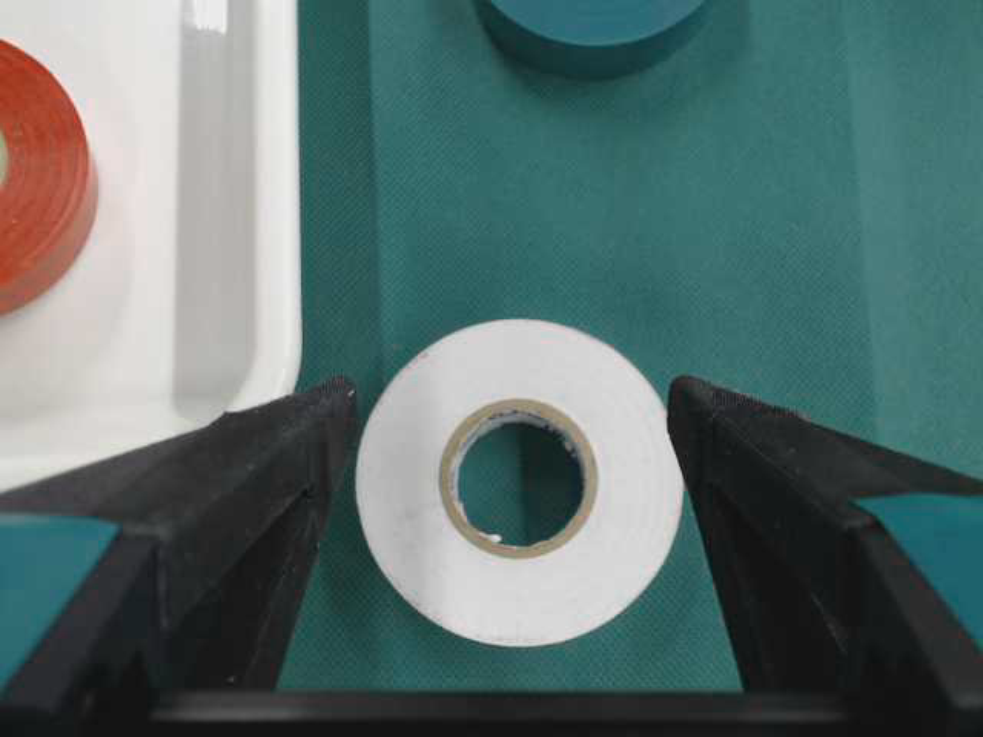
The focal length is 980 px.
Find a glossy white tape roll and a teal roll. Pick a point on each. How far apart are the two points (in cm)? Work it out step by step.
Glossy white tape roll: pixel (493, 375), depth ≈ 23.0 cm
Teal roll: pixel (581, 39), depth ≈ 25.0 cm
Difference across the image ≈ 8.9 cm
Depth difference = 25.0 − 23.0 = 2.0 cm
Total distance = √(difference across the image² + depth difference²) = √(8.9² + 2.0²) = 9.1 cm
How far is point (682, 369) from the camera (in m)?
0.248
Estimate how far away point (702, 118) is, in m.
0.263
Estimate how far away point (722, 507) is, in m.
0.141
